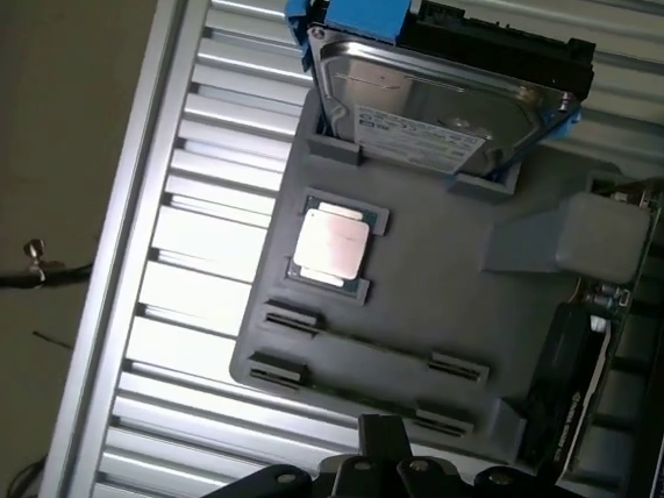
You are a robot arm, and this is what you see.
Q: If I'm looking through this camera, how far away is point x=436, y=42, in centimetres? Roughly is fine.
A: 16 centimetres
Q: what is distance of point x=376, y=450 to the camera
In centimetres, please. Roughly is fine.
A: 12 centimetres
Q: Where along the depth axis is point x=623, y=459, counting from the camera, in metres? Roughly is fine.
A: 0.29 metres
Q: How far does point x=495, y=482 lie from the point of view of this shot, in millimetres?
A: 98 millimetres
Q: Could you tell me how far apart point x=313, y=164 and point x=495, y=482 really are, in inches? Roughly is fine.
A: 10 inches
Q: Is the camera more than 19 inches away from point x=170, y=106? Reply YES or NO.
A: NO
